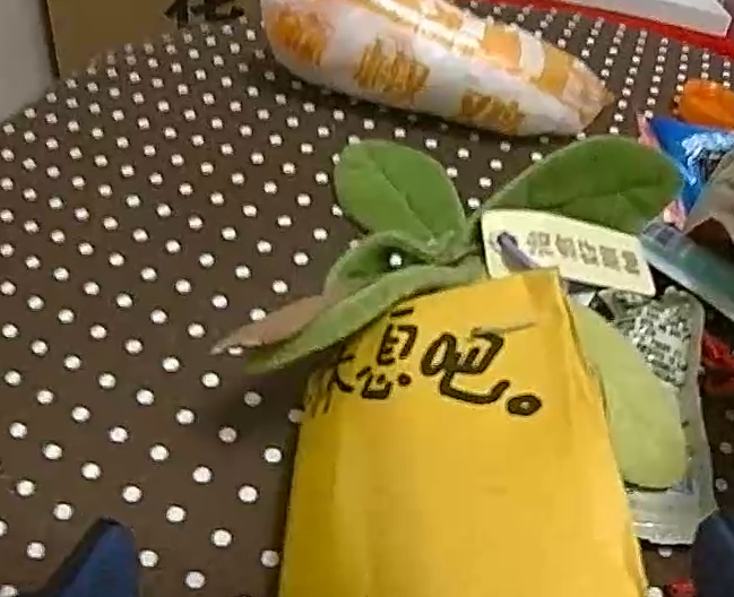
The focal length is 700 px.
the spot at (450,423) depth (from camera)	113 millimetres.
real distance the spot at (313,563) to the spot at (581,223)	123 millimetres.
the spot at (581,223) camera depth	189 millimetres.
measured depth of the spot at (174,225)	205 millimetres.
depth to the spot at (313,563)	113 millimetres.
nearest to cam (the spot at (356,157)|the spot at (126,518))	The spot at (126,518).
